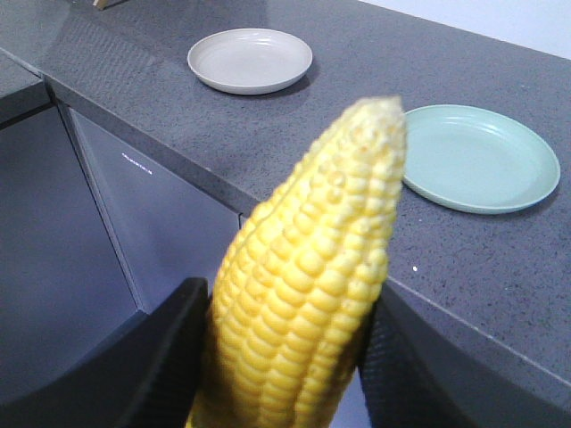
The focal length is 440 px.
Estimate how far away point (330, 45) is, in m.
0.82
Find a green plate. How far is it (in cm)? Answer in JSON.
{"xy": [475, 160], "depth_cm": 57.4}
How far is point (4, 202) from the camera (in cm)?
78.2
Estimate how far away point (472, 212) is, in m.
0.51
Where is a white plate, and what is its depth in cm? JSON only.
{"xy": [243, 61], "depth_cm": 78.1}
